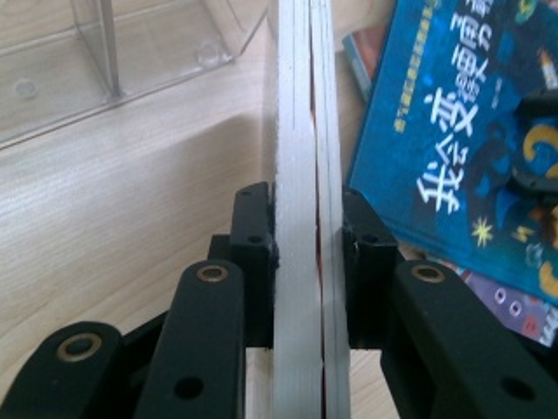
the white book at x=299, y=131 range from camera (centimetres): 9.8
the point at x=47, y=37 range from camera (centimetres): 19.7
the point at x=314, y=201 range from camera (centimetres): 9.2
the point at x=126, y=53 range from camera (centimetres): 21.2
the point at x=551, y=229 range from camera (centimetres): 27.5
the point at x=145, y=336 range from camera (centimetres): 6.9
